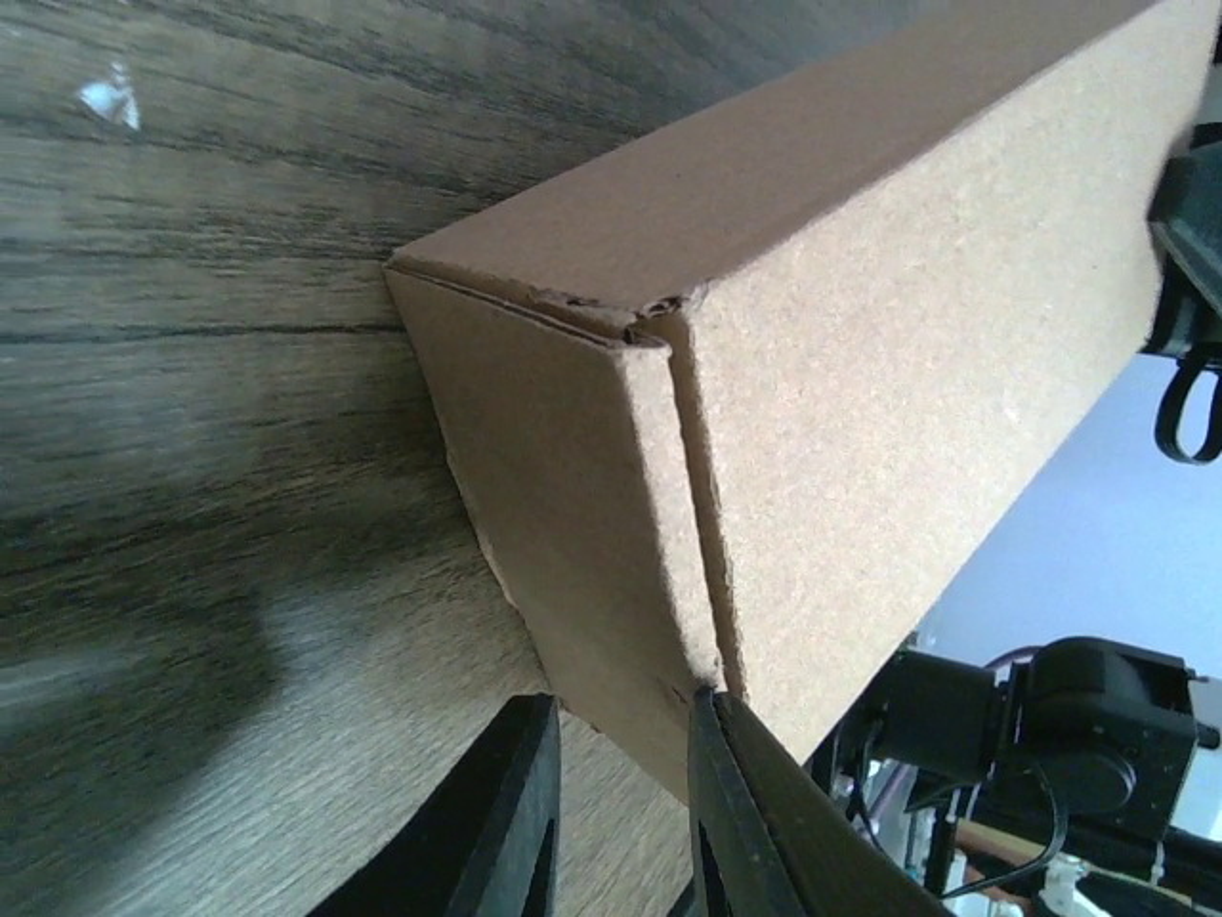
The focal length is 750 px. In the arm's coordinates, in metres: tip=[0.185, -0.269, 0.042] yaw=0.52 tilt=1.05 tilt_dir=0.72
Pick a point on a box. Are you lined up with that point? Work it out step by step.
Box: at (841, 344)
Where the gripper would land if it went straight down: (406, 661)
Offset right in the image: about 0.018 m
Offset up in the image: about 0.049 m
Image right, in the arm's axes = (cos(yaw), sin(yaw)) = (cos(0.52), sin(0.52)) = (0.868, 0.497)
Image up, in the arm's axes = (-sin(yaw), cos(yaw)) = (-0.497, 0.868)
Move = offset right * image right + offset up * image up = 0.018 * (0.868, 0.497) + 0.049 * (-0.497, 0.868) = (-0.009, 0.051) m
New position = tip + move = (0.185, -0.269) + (-0.009, 0.051) = (0.176, -0.218) m
Distance to move = sqrt((-0.009)^2 + 0.051^2) = 0.052 m
Lined up (within 0.02 m)? 0.052 >= 0.02, so no
